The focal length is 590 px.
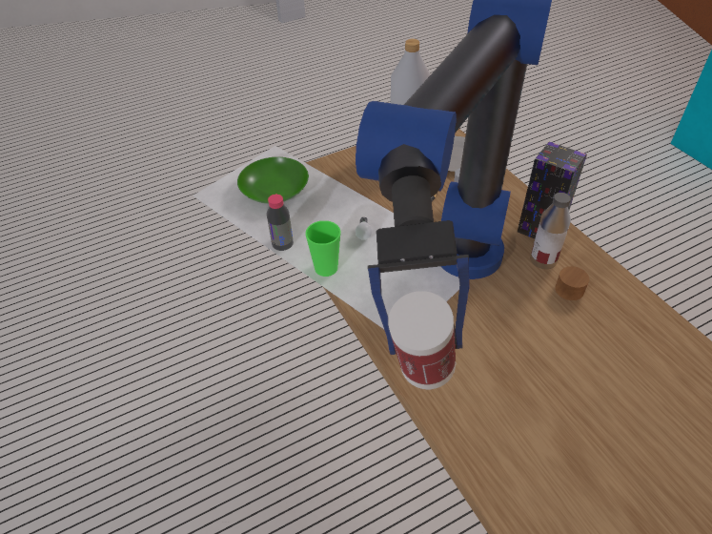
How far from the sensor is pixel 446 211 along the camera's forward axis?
1.11 meters

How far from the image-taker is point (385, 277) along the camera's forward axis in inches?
47.32

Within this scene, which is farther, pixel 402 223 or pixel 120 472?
pixel 120 472

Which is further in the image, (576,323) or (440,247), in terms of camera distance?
(576,323)

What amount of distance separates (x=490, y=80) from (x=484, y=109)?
0.13m

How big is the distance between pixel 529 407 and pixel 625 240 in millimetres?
1648

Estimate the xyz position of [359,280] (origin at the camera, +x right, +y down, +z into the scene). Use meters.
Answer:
(0.008, 0.028, 1.198)

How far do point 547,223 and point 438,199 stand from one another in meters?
0.30

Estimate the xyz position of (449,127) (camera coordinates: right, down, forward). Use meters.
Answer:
(0.120, -0.180, 0.759)

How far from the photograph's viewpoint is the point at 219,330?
83.81 inches

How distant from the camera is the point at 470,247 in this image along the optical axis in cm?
116.5

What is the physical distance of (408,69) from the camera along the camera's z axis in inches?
49.50

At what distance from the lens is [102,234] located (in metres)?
2.50

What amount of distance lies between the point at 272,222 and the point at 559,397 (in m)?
0.64

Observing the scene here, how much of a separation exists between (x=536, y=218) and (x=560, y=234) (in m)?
0.10

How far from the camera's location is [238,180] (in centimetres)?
137.7

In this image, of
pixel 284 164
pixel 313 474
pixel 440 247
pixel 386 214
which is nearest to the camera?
pixel 440 247

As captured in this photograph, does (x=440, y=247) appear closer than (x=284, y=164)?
Yes

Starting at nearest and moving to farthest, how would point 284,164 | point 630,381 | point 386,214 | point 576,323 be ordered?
point 630,381 → point 576,323 → point 386,214 → point 284,164

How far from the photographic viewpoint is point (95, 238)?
8.136ft

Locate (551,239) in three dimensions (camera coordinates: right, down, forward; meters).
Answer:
(0.381, -0.053, 1.149)

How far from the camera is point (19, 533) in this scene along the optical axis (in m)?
1.65

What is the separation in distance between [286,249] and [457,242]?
36.3 cm
